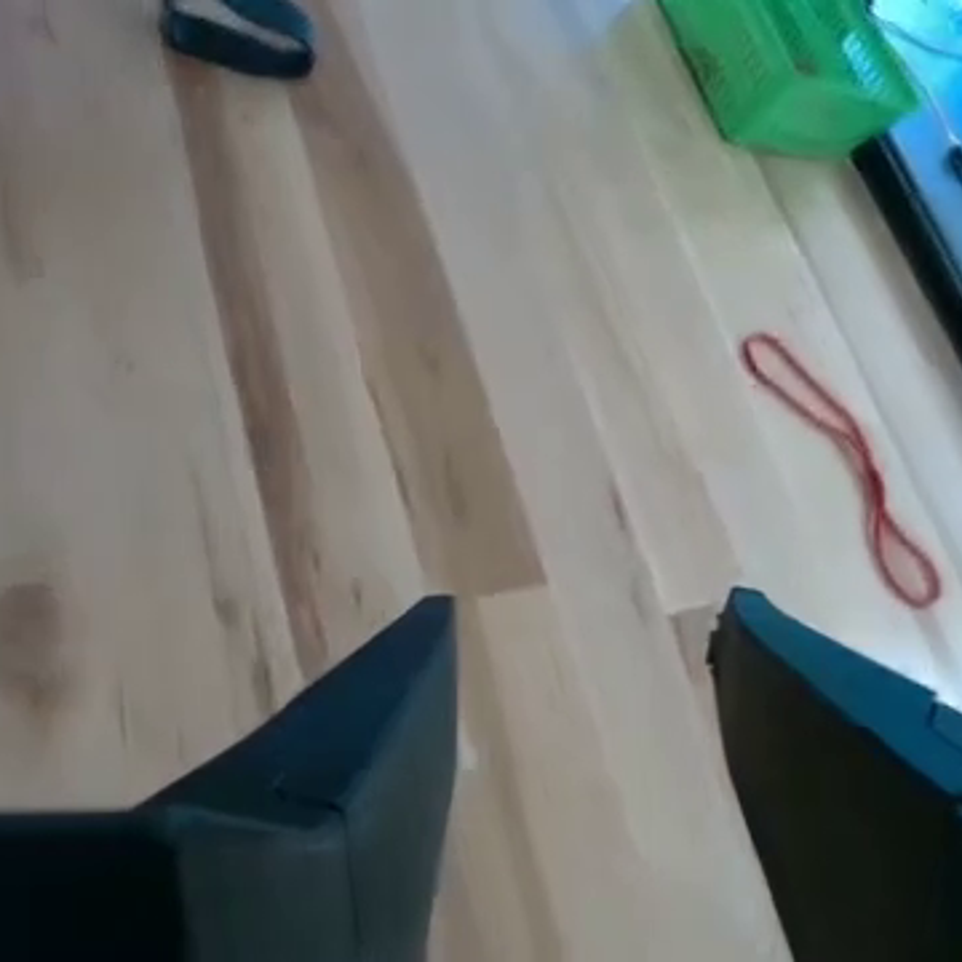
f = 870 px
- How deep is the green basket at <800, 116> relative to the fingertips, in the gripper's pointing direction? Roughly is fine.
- 40 centimeters
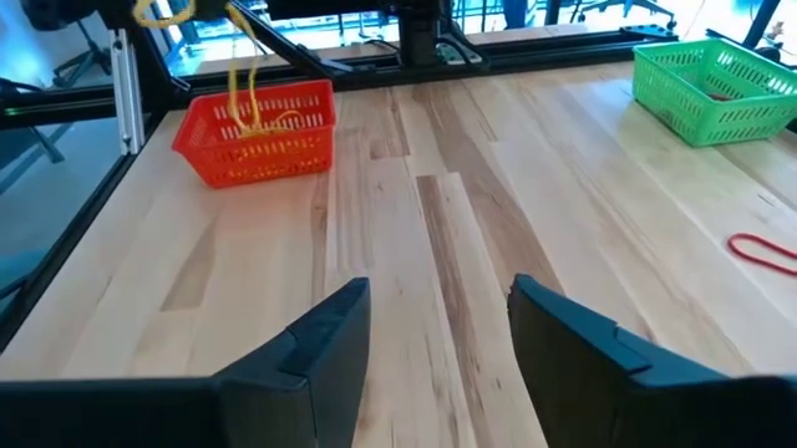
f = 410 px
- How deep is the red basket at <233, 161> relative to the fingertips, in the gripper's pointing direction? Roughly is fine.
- 29 centimeters
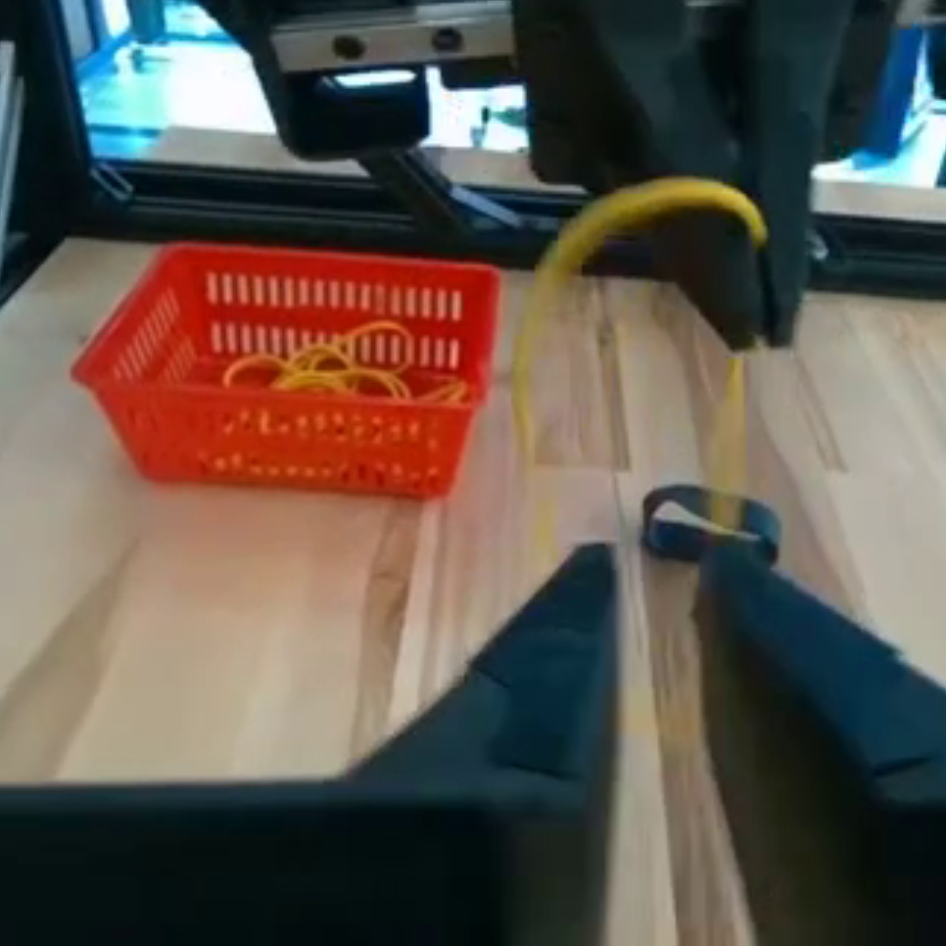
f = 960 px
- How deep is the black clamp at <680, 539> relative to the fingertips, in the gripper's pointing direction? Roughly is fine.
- 24 centimeters
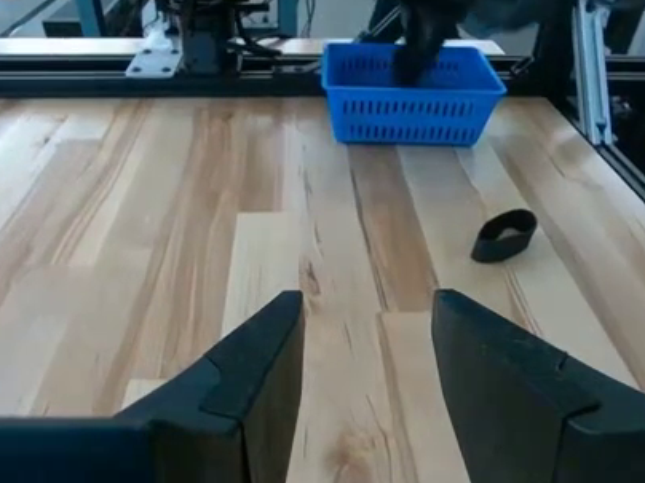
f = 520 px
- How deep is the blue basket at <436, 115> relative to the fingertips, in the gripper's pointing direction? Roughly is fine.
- 35 centimeters
